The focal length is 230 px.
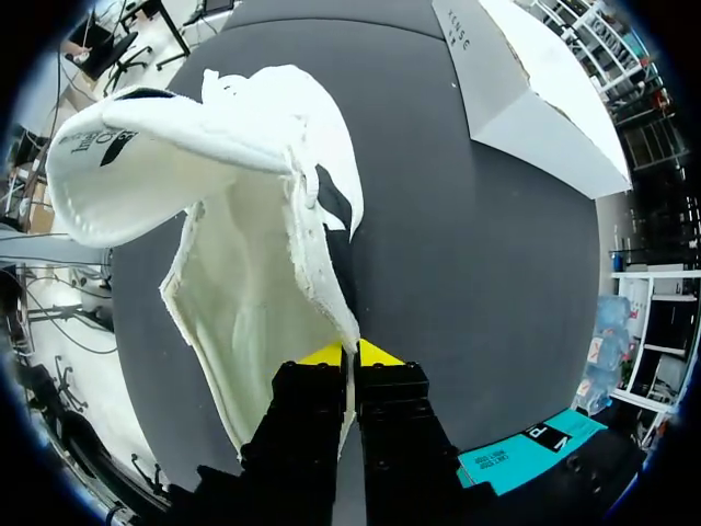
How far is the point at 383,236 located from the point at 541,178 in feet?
0.763

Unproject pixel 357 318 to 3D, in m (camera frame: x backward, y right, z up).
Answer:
(-0.181, 0.004, -0.048)

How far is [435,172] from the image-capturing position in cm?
19.4

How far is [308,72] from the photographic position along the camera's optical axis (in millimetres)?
188

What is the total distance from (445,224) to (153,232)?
0.918ft

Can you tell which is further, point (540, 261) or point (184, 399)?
point (540, 261)

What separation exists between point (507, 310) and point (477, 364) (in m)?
0.063

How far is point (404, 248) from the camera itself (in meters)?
0.188

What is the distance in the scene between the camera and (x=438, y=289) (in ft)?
0.619

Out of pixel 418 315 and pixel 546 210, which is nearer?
pixel 418 315

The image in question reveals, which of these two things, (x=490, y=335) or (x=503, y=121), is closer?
(x=503, y=121)

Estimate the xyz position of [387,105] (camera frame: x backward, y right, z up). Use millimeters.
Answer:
(-193, 34, 152)

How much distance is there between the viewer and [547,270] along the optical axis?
8.00 inches

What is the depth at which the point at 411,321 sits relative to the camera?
18.5 cm

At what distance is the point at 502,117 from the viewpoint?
0.150 metres

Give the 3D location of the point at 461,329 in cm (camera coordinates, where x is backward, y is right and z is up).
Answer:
(-18.9, 10.0, -6.5)

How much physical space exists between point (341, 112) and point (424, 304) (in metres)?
0.190

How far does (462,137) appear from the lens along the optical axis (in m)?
0.199

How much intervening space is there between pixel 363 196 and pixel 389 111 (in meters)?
0.098

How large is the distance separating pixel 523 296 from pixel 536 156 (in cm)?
16.3

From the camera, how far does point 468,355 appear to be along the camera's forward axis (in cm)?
18.9
